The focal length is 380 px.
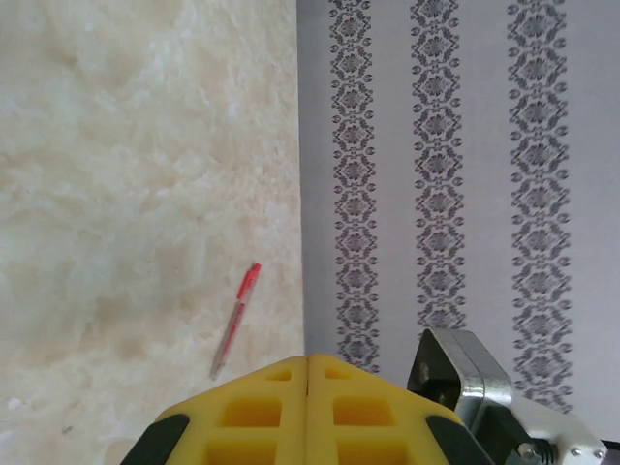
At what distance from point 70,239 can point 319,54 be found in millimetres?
541

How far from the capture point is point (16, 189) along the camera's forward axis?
0.221 meters

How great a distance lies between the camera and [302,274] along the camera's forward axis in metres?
0.667

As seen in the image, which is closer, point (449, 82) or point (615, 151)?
point (615, 151)

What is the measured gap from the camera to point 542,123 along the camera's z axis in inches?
20.73

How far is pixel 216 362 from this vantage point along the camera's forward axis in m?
0.395

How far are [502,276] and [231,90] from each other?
45.0cm

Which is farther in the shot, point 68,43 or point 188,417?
point 68,43

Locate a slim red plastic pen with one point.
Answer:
(235, 320)

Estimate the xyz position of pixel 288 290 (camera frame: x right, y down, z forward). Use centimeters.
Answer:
(-2.2, 7.9, 55.7)

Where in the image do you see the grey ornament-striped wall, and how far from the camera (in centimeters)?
[436,145], 58.4 centimeters

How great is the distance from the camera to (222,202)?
0.410 metres

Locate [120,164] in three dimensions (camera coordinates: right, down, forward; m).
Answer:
(-0.140, -0.055, 0.289)

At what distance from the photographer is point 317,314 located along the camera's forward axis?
2.164ft

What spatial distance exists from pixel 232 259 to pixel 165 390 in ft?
0.503

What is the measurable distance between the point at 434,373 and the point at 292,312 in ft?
1.338

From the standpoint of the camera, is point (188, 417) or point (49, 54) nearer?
point (188, 417)

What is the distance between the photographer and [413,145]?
597mm

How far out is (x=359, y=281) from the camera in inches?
24.90
